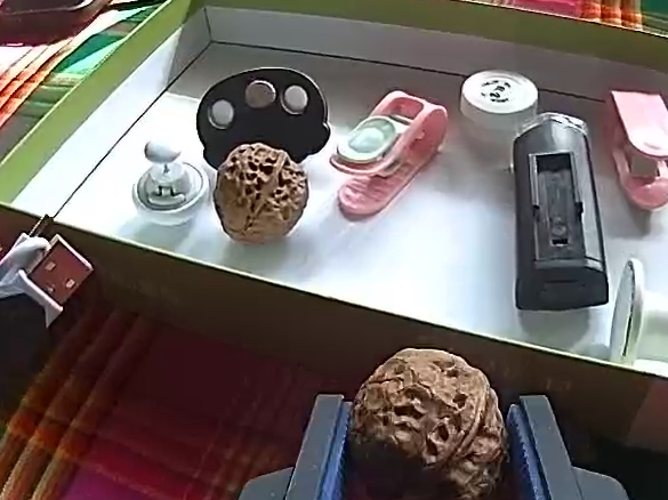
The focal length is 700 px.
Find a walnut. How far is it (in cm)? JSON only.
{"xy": [426, 430], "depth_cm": 10.3}
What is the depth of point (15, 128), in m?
0.273
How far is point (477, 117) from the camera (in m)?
0.238
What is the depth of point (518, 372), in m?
0.158
